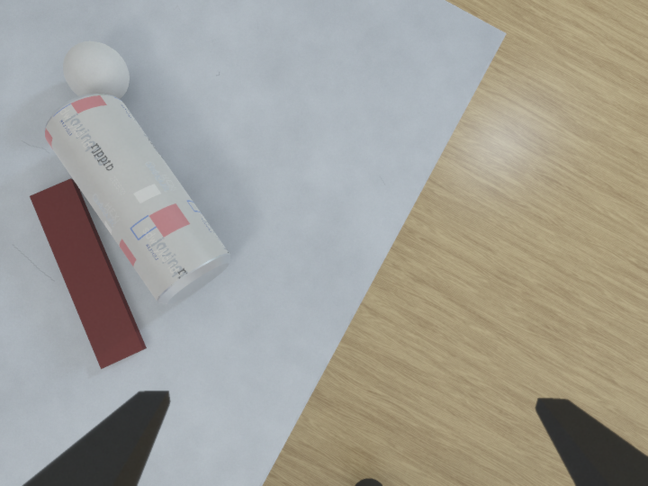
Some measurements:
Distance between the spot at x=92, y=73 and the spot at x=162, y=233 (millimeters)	119
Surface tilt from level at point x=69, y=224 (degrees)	0
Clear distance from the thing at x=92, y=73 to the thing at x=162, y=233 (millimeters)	5
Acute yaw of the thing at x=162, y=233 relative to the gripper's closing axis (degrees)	53
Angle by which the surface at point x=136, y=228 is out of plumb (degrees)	77
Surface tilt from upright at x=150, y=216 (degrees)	79
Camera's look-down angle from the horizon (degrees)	85
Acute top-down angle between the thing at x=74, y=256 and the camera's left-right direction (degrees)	65
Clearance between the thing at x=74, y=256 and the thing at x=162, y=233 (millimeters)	14
